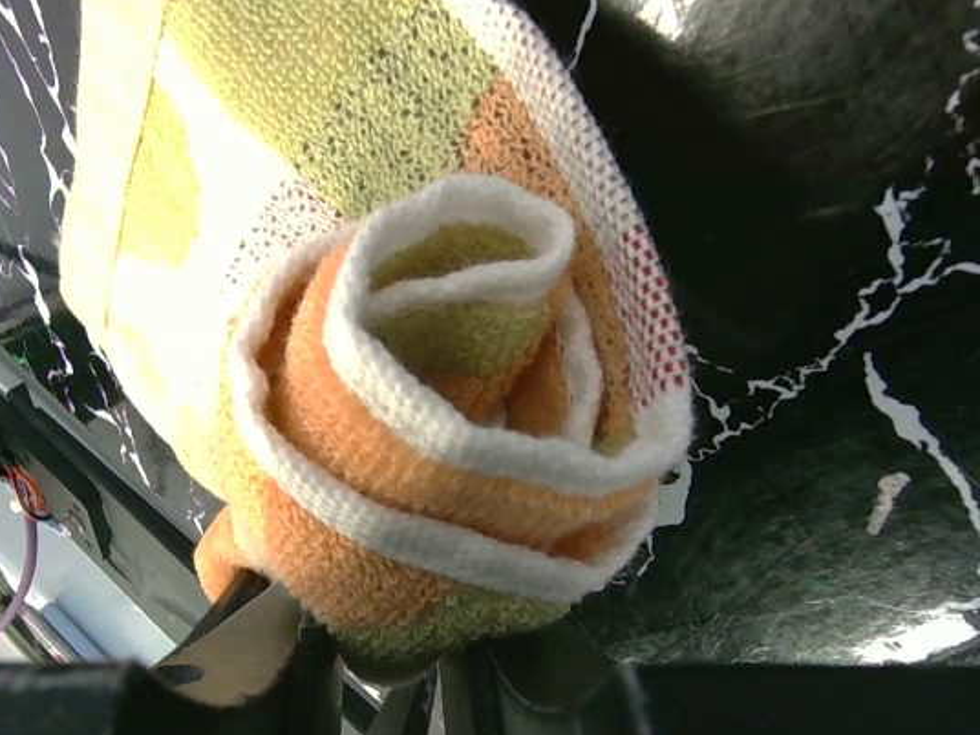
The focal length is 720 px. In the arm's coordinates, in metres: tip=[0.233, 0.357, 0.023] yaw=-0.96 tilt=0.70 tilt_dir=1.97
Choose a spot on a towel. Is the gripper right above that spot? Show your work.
Towel: pixel (361, 262)
Where the gripper would land: (439, 494)
Gap right in the image ≈ 0.016 m (measured in the arm's xy plane; from this camera angle, the point appears left of the landing spot)
Gap up in the image ≈ 0.077 m
Image right, in the arm's axes = (cos(yaw), sin(yaw)) = (cos(-0.96), sin(-0.96)) = (0.574, -0.819)
Image up, in the arm's axes = (-sin(yaw), cos(yaw)) = (0.819, 0.574)
Move = gap right · image right + gap up · image up = 0.016 · (0.574, -0.819) + 0.077 · (0.819, 0.574) = (0.072, 0.031) m
Target = tip + move = (0.233, 0.357) + (0.072, 0.031) = (0.305, 0.388) m
Distance to move = √(0.072² + 0.031²) = 0.078 m
Lined up (within 0.02 m)? 0.078 ≥ 0.02, so no
